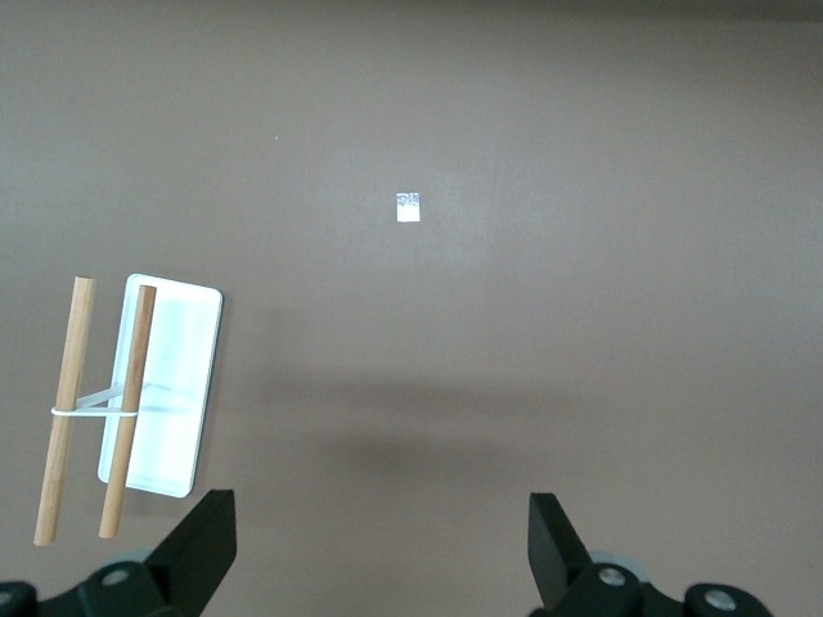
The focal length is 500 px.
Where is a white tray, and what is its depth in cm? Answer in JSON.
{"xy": [187, 309], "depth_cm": 54.6}
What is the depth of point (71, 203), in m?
0.548
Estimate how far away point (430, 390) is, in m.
0.549
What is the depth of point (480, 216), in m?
0.537
